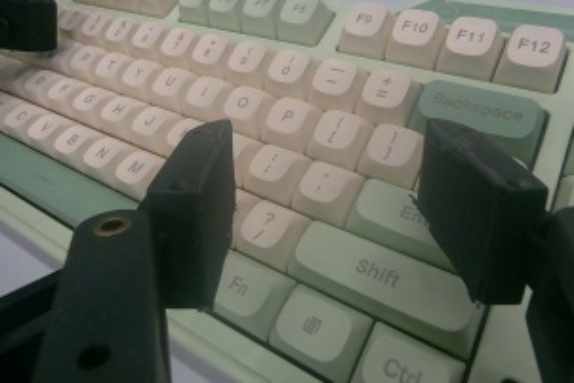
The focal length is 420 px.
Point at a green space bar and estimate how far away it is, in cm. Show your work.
Pixel: (61, 191)
Edges: (34, 205), (57, 161)
Span in the image = √((57 − 34)² + (205 − 161)²) = 50 px
True span ≈ 1.8 cm
Depth = focal length × true span ÷ span in the image = 420 × 1.8 ÷ 50 = 15.1 cm
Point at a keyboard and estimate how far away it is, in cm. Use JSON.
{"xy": [44, 130], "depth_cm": 17.0}
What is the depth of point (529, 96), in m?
0.13
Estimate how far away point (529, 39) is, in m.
0.13
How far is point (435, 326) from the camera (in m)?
0.10
